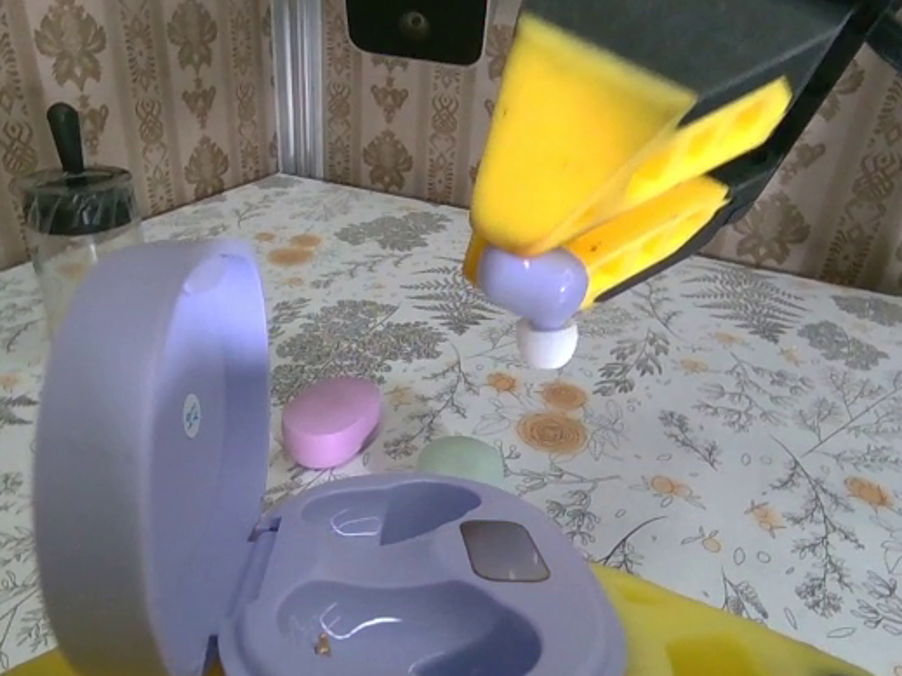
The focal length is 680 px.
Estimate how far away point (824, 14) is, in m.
0.120
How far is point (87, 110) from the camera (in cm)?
58.8
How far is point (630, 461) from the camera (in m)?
0.362
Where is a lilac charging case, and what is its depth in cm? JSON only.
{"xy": [423, 636], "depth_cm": 6.7}
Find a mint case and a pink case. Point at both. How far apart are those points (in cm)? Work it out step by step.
Mint case: pixel (461, 459), depth ≈ 31.4 cm
Pink case: pixel (332, 421), depth ≈ 33.8 cm
Gap in the image plane ≈ 6.4 cm
Depth gap = 33.8 − 31.4 = 2.4 cm
Straight-line distance = √(gap in the image plane² + depth gap²) = √(6.4² + 2.4²) = 6.8 cm
